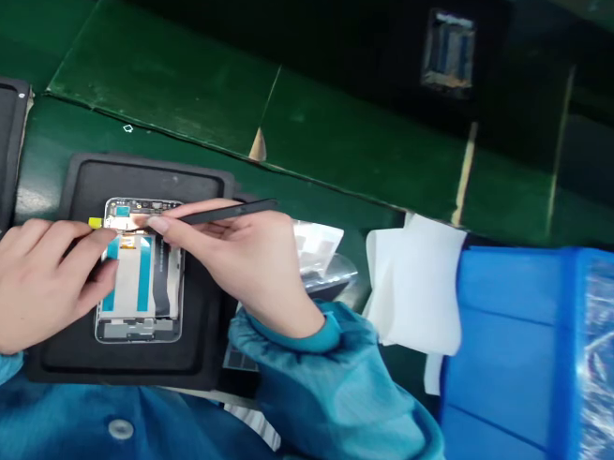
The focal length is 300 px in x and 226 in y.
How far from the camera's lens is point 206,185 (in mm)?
289

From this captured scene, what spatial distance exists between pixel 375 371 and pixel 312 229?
185 mm

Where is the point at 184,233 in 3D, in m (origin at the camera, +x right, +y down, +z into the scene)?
(-0.074, 0.007, 0.222)

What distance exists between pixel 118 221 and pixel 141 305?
3.88 inches

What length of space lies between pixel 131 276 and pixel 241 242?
0.334 ft

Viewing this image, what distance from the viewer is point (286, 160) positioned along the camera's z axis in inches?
16.02

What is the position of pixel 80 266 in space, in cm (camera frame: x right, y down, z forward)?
(-12.5, 3.8, 16.3)

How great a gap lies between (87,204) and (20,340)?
144 millimetres

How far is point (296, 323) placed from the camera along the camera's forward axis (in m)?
0.244

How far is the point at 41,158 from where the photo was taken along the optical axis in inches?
8.65

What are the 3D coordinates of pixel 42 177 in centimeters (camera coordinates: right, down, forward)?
(-22.8, -6.3, 22.3)

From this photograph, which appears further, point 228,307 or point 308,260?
point 308,260

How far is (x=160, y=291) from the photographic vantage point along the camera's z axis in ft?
0.851

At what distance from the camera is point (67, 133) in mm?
235

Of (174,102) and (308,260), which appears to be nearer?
(174,102)

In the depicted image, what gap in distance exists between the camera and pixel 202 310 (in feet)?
0.944

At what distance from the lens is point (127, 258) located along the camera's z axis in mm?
237

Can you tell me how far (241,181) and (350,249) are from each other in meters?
0.189

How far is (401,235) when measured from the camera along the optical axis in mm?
519

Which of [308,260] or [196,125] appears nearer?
[196,125]

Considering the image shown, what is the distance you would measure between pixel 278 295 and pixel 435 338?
0.377m
